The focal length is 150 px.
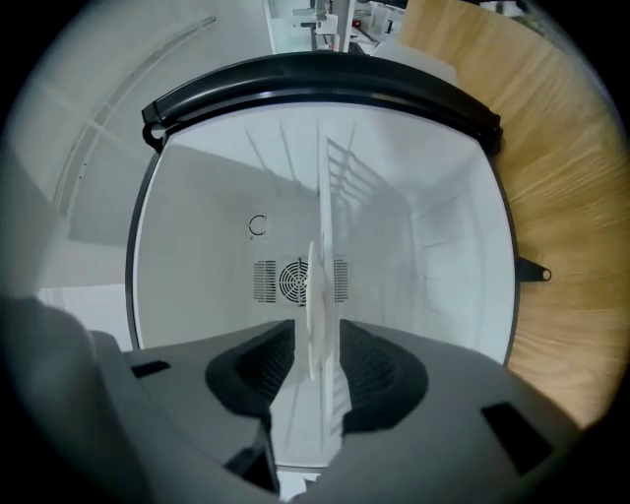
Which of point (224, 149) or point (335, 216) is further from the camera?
point (335, 216)

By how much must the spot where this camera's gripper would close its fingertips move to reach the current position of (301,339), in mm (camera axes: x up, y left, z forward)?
(-124, 20, 161)

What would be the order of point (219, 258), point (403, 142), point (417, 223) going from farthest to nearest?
point (417, 223) > point (219, 258) > point (403, 142)

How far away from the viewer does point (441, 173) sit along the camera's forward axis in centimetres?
17.1

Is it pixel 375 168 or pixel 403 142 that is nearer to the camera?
pixel 403 142

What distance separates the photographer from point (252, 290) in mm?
286

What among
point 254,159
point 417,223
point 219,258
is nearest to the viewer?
point 254,159

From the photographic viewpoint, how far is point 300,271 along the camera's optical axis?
28.2 centimetres

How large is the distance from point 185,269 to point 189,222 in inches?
2.50

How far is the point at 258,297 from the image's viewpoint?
284mm

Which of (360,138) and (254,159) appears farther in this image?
(254,159)

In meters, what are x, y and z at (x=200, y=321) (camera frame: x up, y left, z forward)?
(-0.107, 0.171, 0.176)

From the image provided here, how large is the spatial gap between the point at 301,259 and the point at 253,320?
0.536 feet

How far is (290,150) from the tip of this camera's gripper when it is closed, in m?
0.190

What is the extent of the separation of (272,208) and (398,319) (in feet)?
1.155

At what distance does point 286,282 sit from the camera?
0.282m

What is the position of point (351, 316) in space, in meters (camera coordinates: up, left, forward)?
(-0.131, -0.072, 0.273)

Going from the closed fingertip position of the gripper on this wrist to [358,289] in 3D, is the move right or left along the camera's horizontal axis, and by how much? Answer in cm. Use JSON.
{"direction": "right", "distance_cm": 9.2}

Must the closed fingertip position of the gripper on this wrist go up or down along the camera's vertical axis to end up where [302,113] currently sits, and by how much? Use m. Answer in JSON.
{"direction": "up", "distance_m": 0.187}

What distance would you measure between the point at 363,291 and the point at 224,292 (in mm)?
262

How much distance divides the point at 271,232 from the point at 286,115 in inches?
8.46

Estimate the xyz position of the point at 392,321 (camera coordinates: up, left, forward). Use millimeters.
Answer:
(-148, -158, 268)

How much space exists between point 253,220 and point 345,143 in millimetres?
233

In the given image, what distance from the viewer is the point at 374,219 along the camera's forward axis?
0.947ft

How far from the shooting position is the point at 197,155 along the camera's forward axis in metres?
0.143

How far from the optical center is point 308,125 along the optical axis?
0.130 meters

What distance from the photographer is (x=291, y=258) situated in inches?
11.35
